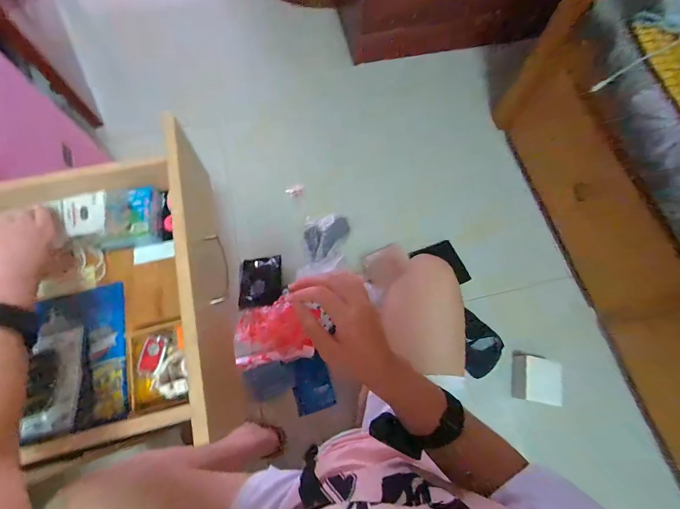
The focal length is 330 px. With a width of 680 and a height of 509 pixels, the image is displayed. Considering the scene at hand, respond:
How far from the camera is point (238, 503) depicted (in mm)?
474

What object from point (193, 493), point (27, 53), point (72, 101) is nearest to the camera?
point (193, 493)

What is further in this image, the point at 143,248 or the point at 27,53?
the point at 27,53

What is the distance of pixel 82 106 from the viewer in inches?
40.45

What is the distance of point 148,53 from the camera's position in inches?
63.77

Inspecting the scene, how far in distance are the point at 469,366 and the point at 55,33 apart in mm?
1641

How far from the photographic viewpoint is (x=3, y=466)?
9.48 inches

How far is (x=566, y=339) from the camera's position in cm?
75.6

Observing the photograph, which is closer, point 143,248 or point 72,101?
point 143,248

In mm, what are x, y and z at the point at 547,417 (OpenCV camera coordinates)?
(479, 376, 771)

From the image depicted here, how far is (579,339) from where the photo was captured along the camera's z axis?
72.2 cm

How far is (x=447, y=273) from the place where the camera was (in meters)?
0.612

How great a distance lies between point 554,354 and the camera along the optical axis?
80.2cm

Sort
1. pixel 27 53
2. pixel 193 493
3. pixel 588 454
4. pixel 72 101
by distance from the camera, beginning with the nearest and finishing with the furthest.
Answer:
pixel 193 493 → pixel 588 454 → pixel 27 53 → pixel 72 101

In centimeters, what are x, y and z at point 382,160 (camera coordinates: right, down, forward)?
(16.6, -36.5, 129.4)

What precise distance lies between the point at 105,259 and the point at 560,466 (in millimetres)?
1004

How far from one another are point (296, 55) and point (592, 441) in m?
1.619

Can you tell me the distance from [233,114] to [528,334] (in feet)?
5.295

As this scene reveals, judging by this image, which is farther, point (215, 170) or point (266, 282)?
point (215, 170)

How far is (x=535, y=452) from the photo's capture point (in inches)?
30.87

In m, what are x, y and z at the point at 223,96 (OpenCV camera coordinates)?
(-0.583, -0.794, 1.677)

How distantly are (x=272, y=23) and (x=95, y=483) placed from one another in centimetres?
165.2

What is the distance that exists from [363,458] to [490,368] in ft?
1.726
